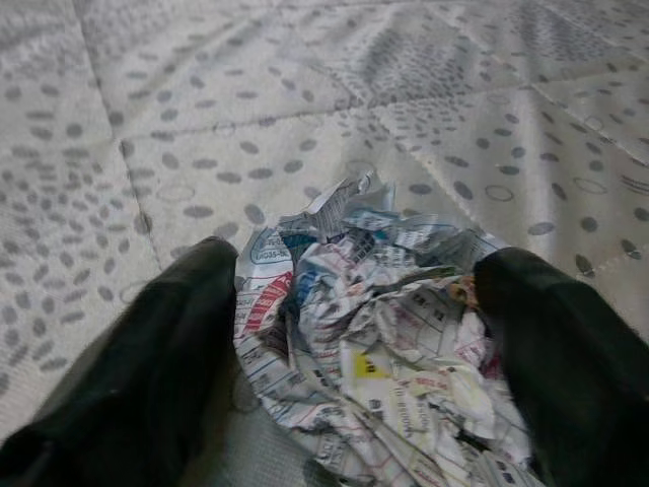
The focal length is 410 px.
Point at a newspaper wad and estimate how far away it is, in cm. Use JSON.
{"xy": [361, 349], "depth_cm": 8.5}
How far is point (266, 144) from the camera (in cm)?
14.5
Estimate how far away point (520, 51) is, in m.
0.228
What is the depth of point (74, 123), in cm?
14.1
